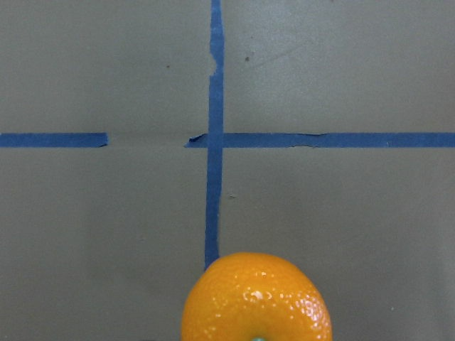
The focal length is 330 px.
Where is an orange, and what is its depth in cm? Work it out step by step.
Location: (250, 296)
Opposite edges: (188, 296), (320, 296)
Apparent size = 320 − 188 = 132 px
Real size ≈ 6.9 cm
Distance from the camera = focal length × real size ÷ apparent size = 330 × 6.9 ÷ 132 = 17.2 cm
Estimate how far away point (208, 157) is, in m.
0.22
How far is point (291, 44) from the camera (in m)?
0.23
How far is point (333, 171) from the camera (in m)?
0.21
